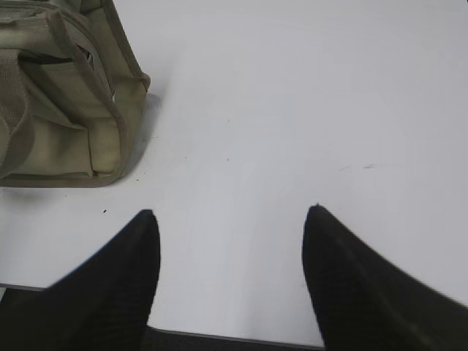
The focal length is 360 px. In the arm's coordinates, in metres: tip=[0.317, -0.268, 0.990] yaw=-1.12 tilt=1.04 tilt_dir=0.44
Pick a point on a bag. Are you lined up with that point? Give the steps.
Bag: pixel (63, 102)
Spot straight below the gripper: (228, 346)
Gap right in the picture ≈ -0.160 m
Gap up in the picture ≈ 0.209 m
Picture right, in the arm's axes = (cos(yaw), sin(yaw)) = (cos(-1.12), sin(-1.12)) = (0.436, -0.900)
Picture up, in the arm's axes = (-sin(yaw), cos(yaw)) = (0.900, 0.436)
Move = gap right × picture right + gap up × picture up = -0.160 × (0.436, -0.900) + 0.209 × (0.900, 0.436) = (0.118, 0.235) m
New position = tip + move = (0.317, -0.268) + (0.118, 0.235) = (0.435, -0.033) m
Length of the move = √(0.118² + 0.235²) = 0.263 m
Lined up (within 0.02 m)? 0.263 ≥ 0.02, so no
